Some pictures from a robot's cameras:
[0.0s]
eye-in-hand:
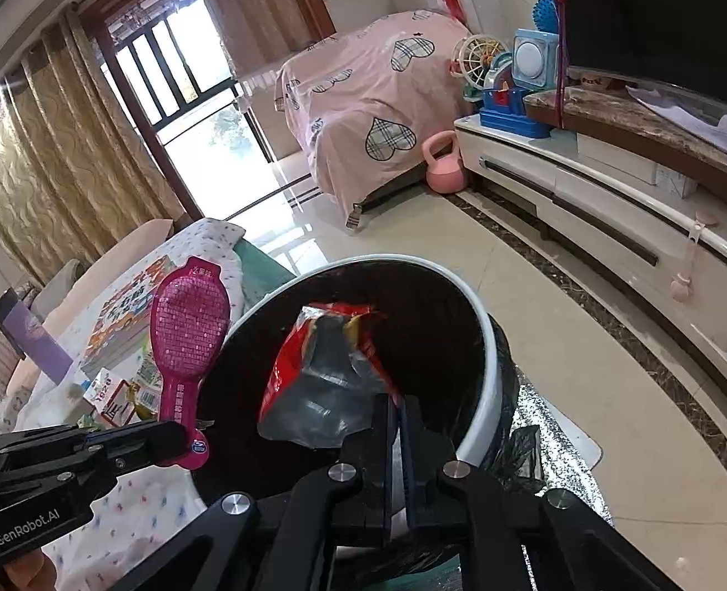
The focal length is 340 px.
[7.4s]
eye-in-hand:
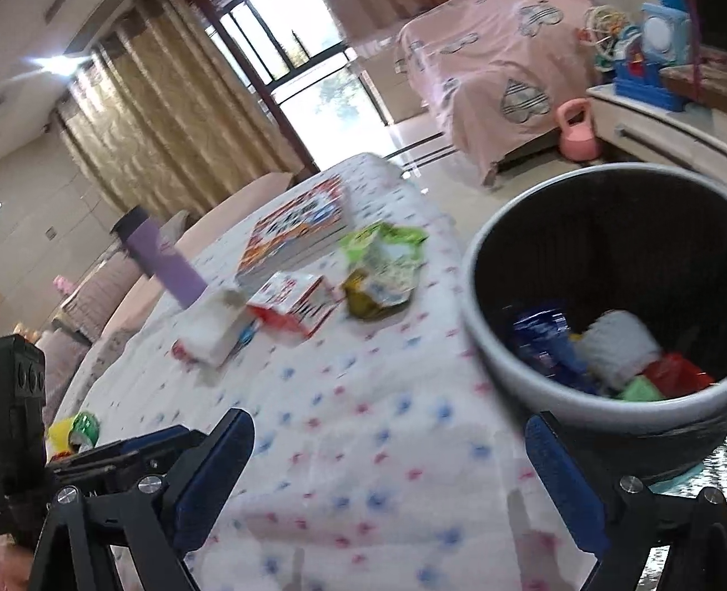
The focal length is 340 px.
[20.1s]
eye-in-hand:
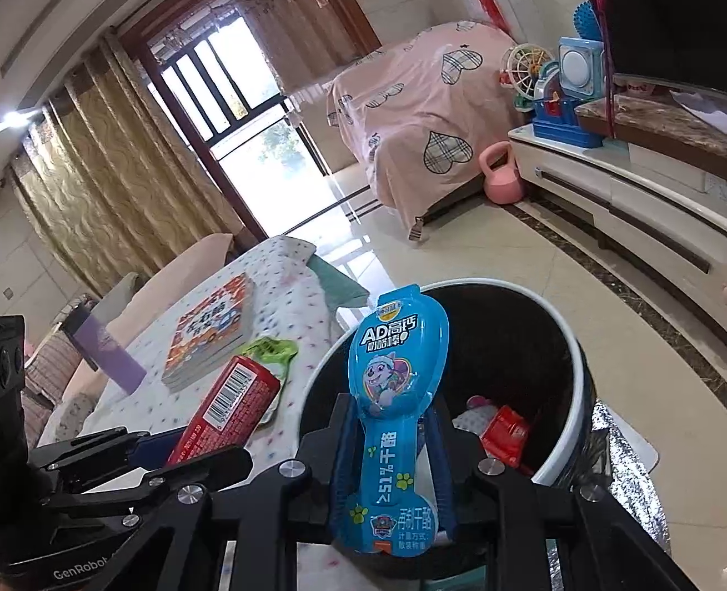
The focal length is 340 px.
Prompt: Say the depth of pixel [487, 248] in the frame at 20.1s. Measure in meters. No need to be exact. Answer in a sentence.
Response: In camera coordinates, pixel [487, 248] in the frame at 20.1s has a depth of 1.2 m.

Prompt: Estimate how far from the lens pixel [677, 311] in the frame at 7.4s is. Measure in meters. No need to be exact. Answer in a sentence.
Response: Pixel [677, 311] in the frame at 7.4s sits 0.2 m from the camera.

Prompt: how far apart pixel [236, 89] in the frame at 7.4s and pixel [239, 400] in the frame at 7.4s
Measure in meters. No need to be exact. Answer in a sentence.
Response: Measured in 3D, the distance from pixel [236, 89] in the frame at 7.4s to pixel [239, 400] in the frame at 7.4s is 2.2 m.

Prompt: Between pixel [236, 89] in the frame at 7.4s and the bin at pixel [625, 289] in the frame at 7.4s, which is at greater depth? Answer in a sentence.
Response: Depth comparison of pixel [236, 89] in the frame at 7.4s and the bin at pixel [625, 289] in the frame at 7.4s: the farther is pixel [236, 89] in the frame at 7.4s.

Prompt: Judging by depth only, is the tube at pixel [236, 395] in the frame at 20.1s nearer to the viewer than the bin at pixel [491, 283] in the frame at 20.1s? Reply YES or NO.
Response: YES.

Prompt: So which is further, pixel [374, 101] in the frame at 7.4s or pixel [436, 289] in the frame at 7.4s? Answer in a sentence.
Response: Of the two, pixel [374, 101] in the frame at 7.4s and pixel [436, 289] in the frame at 7.4s, the farther is pixel [374, 101] in the frame at 7.4s.

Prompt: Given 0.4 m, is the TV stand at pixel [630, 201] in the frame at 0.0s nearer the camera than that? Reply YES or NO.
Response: NO.

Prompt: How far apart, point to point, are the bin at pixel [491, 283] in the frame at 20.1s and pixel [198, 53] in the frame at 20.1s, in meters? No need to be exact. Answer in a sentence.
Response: The bin at pixel [491, 283] in the frame at 20.1s and pixel [198, 53] in the frame at 20.1s sit about 4.1 m from each other.

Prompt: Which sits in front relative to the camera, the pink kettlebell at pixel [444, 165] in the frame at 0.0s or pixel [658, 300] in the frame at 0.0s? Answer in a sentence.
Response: In the depth comparison of the pink kettlebell at pixel [444, 165] in the frame at 0.0s and pixel [658, 300] in the frame at 0.0s, the closer one is pixel [658, 300] in the frame at 0.0s.

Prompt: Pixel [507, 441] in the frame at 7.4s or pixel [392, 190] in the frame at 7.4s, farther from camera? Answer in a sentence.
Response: Between pixel [507, 441] in the frame at 7.4s and pixel [392, 190] in the frame at 7.4s, the more distant from the lens is pixel [392, 190] in the frame at 7.4s.

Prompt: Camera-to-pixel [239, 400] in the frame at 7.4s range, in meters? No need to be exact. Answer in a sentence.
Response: Pixel [239, 400] in the frame at 7.4s is at a depth of 0.3 m.

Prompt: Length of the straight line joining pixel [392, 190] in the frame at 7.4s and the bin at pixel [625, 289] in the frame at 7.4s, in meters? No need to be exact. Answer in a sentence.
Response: Measured point to point, pixel [392, 190] in the frame at 7.4s and the bin at pixel [625, 289] in the frame at 7.4s are 0.3 m apart.

